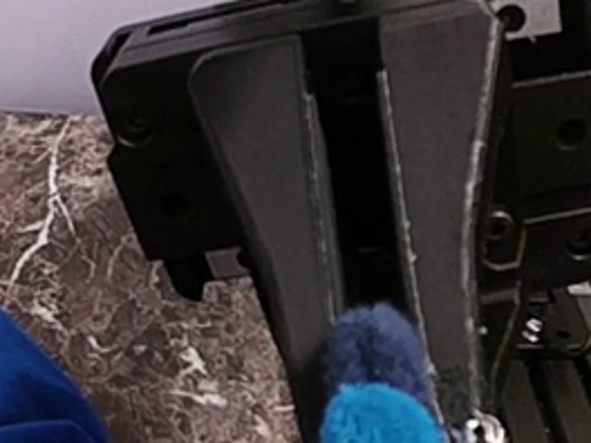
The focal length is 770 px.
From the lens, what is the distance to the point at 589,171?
14.7 cm

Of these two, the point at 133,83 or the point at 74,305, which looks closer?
the point at 133,83

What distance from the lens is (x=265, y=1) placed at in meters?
0.15

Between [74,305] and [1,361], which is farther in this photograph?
[74,305]

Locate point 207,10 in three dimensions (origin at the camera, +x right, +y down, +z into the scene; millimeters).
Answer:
(-18, -42, 150)

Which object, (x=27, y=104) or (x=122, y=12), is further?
(x=27, y=104)

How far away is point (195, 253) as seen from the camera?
16.4cm

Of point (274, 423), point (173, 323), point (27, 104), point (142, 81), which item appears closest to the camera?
point (142, 81)

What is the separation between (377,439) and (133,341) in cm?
34.8

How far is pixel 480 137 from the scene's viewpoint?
104mm

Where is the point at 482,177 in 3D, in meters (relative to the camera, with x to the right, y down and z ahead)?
(0.025, -0.006, 0.102)

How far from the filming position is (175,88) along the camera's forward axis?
134mm

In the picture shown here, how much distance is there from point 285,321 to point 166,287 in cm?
35.5

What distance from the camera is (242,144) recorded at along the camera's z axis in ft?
0.38

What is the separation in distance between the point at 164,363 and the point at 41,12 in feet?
1.17

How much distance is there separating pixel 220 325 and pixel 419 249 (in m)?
0.33

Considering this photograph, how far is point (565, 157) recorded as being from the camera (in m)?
0.15

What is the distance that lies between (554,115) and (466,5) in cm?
3.5

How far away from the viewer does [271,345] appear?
411mm

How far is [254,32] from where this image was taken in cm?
13.0

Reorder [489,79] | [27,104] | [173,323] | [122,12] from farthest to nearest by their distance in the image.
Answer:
[27,104] > [122,12] > [173,323] > [489,79]

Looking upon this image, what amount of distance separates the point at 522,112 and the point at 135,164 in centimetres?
7.5

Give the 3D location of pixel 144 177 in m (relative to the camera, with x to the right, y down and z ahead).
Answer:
(-0.030, -0.008, 0.148)
